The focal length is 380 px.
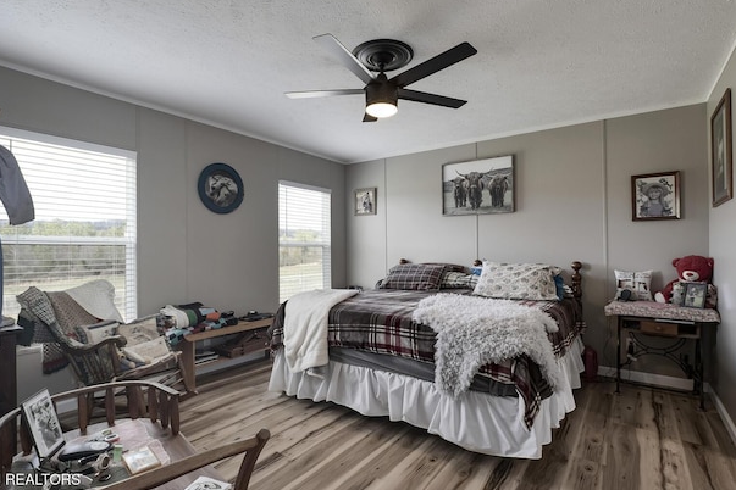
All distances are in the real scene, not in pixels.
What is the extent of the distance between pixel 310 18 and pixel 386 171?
3.14 meters

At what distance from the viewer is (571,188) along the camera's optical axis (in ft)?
12.8

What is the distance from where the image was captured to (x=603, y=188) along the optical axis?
3.74 metres

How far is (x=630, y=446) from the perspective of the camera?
7.74 ft

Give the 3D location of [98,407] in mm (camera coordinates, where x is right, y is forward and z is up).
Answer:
(-1883, 2642, -1136)

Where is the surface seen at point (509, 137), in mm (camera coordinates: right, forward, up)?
(1553, 4243, 1189)

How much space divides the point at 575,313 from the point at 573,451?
1.46 m

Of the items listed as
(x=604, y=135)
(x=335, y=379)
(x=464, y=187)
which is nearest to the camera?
(x=335, y=379)

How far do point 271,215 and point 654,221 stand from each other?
3847mm

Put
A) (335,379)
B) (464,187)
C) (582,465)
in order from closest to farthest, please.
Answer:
1. (582,465)
2. (335,379)
3. (464,187)

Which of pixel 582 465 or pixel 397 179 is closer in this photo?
pixel 582 465

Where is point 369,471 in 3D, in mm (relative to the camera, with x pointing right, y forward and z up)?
(5, 2126, -1250)

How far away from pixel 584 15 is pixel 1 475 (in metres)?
3.24

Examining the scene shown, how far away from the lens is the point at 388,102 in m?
2.30

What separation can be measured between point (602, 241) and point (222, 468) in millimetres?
3683

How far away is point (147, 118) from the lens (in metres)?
3.35

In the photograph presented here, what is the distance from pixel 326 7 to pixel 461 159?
2.88m

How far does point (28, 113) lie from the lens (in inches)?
105

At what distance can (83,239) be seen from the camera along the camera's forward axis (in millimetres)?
2974

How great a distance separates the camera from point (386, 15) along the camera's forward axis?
209cm

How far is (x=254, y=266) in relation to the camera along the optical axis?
4.30 metres

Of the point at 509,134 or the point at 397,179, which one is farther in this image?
the point at 397,179

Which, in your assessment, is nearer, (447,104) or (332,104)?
(447,104)
